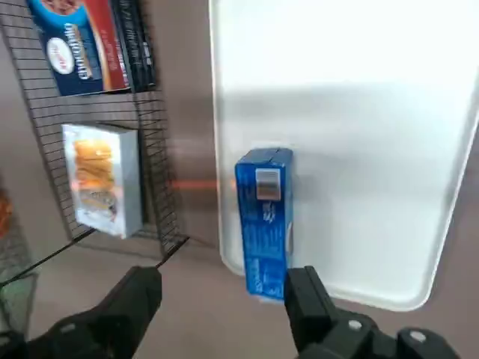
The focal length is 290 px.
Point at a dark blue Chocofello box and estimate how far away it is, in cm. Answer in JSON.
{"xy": [263, 171], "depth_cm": 29.9}
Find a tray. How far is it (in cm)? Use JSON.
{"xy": [358, 86], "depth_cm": 29.5}
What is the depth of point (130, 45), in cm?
32.4
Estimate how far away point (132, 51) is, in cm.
32.6
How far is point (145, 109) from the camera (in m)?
0.398
